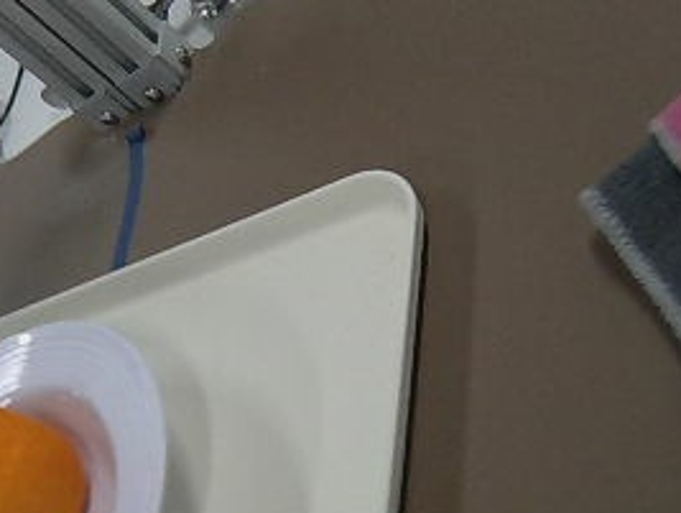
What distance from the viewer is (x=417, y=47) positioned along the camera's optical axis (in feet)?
1.73

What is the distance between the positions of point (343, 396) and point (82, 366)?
5.87 inches

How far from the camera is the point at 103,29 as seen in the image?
23.88 inches

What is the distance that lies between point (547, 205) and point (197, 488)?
177 mm

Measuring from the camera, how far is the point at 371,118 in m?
0.52

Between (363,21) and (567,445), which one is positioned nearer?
(567,445)

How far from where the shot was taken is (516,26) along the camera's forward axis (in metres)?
0.49

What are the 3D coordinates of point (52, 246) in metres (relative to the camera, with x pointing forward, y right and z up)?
(0.669, -0.163, 0.005)

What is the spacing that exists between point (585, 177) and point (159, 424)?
7.77 inches

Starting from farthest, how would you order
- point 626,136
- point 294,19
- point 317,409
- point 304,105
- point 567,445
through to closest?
1. point 294,19
2. point 304,105
3. point 317,409
4. point 626,136
5. point 567,445

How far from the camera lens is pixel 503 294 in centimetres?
41.2

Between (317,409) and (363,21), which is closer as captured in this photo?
(317,409)

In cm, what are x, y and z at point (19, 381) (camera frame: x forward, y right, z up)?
(55.4, -15.3, -5.9)

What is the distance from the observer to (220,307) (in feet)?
1.72

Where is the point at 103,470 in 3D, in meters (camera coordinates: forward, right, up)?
(0.501, -0.103, -0.092)

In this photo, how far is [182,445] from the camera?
0.49 m

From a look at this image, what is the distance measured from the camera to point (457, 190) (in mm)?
459

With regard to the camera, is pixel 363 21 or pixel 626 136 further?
pixel 363 21

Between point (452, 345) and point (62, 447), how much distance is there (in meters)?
0.19

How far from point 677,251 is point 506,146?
0.11m

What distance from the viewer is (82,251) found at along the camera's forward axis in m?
0.64

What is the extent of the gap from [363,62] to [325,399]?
0.18 meters

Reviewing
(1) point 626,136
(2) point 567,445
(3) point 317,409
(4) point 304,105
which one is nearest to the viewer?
(2) point 567,445
